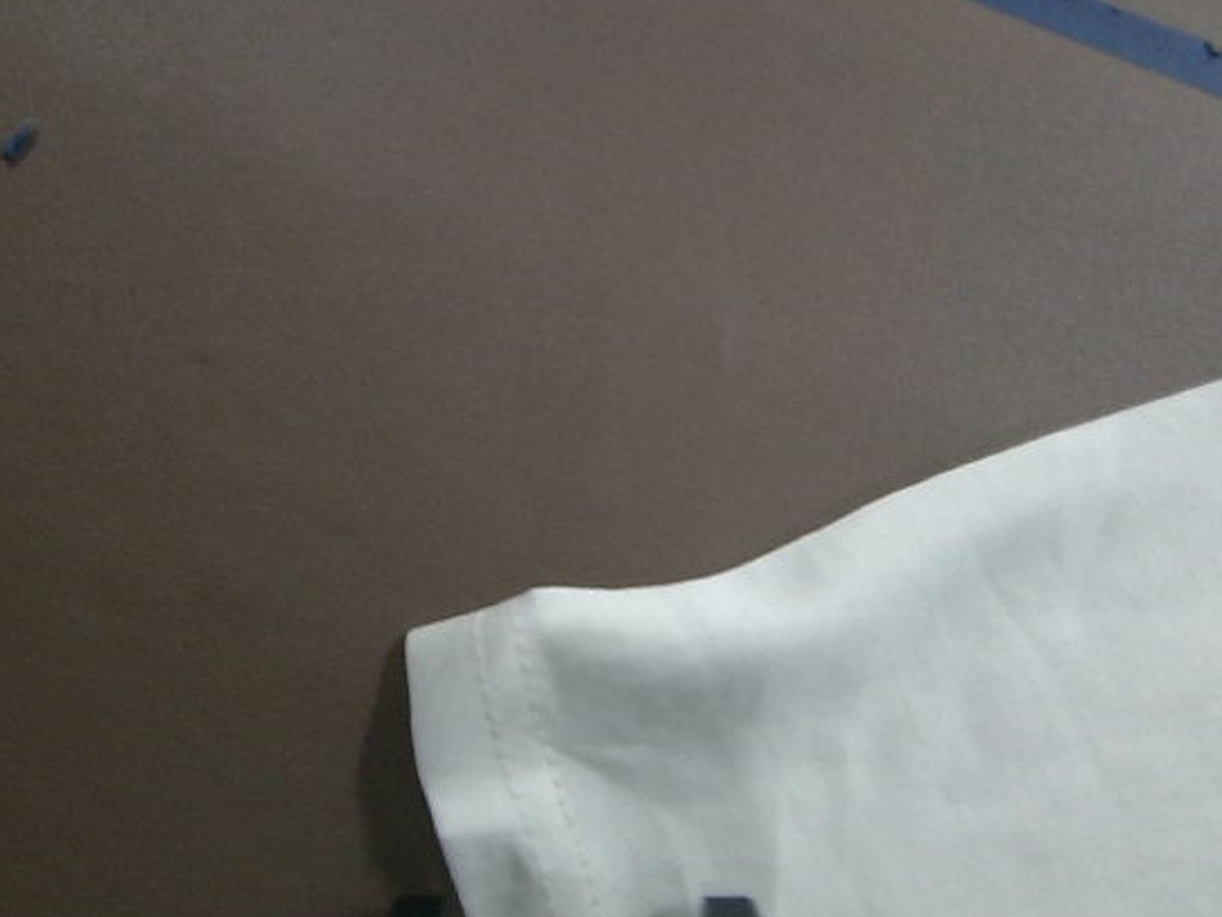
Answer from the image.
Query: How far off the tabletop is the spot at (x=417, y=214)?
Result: It's 0.0 cm up.
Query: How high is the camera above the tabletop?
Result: The camera is at 16.6 cm.
